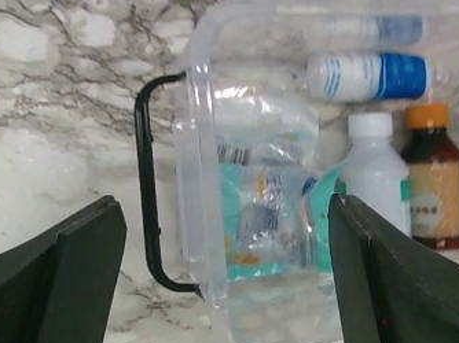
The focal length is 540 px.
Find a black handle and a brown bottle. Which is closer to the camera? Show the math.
Black handle: pixel (140, 111), depth ≈ 27.5 cm
Brown bottle: pixel (440, 220), depth ≈ 35.9 cm
Depths: 27.5 < 35.9
Closer to the camera: black handle
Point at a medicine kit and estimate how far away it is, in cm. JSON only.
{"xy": [265, 84], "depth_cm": 36.6}
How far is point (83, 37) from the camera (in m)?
0.33
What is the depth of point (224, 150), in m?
0.32
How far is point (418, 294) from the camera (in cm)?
7.9
